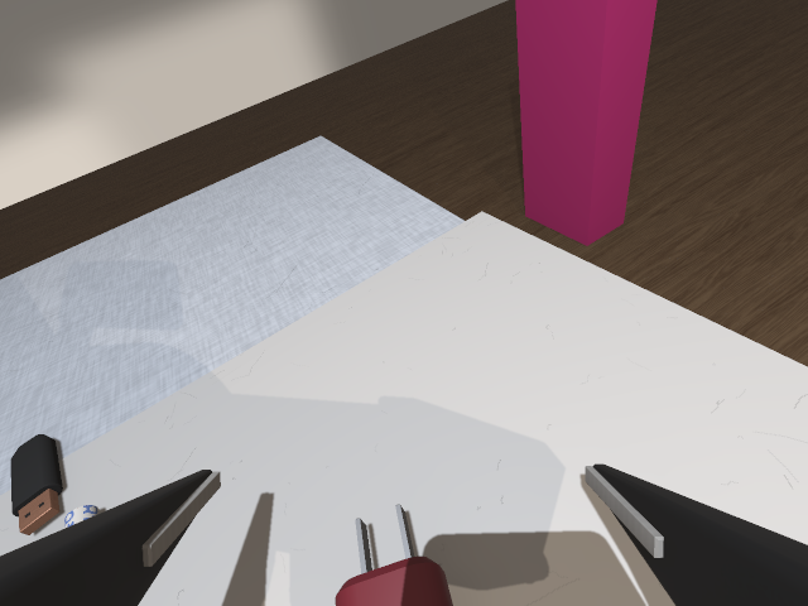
to point at the plug at (35, 482) how must the gripper move in left right and up down
Give it in centimetres. No need to be exact. Don't use digits.
left sixteen centimetres and down three centimetres
What would it take, sideways and vertically, for the arm to point at the spot at pixel (181, 274)? Give it in centimetres. No need to be exact. Don't use digits.
left sixteen centimetres and up six centimetres
Would a 10 centimetres advance of the TCP along its approach vector fall short of the plug at (35, 482)? Yes or no?
no
Should the hand be moved left or right to match up with the spot at pixel (325, 551)?
left
Estimate how far the spot at pixel (600, 437) sits to the left or right of the gripper tips. Give it in centimetres. No need to be exact. Don't use digits.
right seven centimetres
